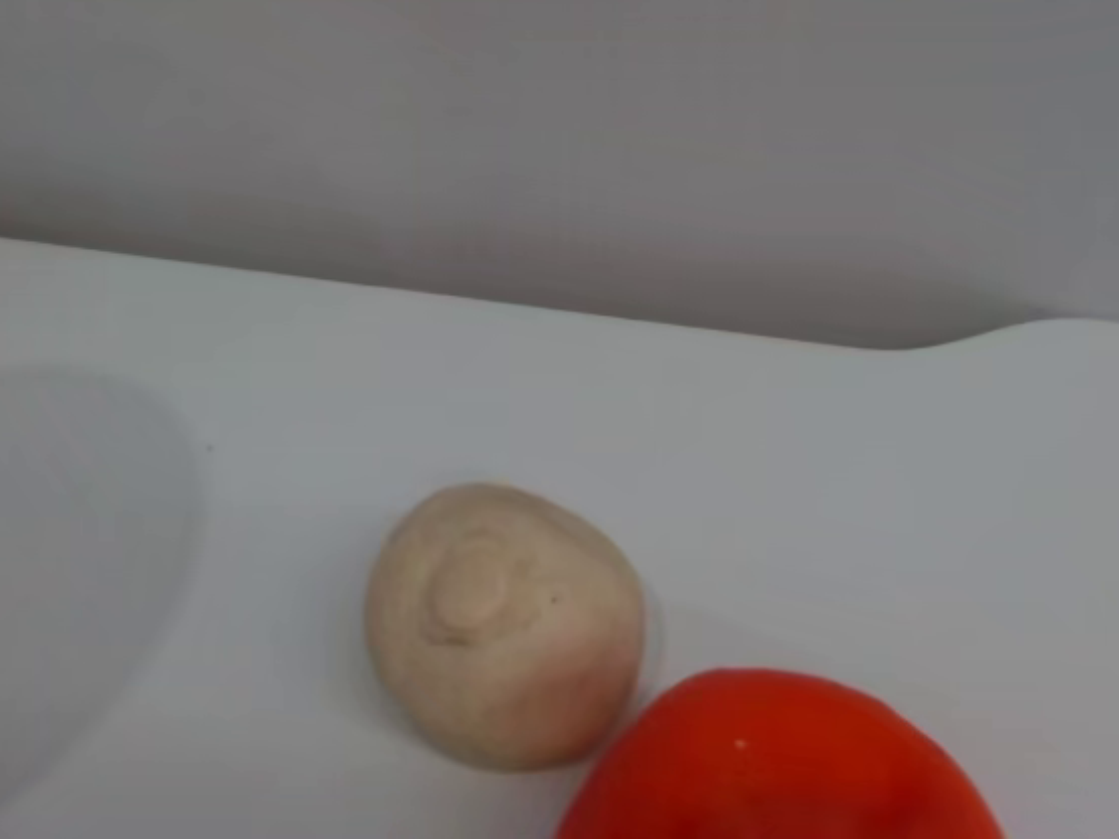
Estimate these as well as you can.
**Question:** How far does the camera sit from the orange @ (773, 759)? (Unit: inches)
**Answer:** 8.7

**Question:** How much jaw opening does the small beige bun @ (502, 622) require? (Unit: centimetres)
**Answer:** 6.2

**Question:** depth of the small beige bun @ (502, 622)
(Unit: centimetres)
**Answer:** 24.7

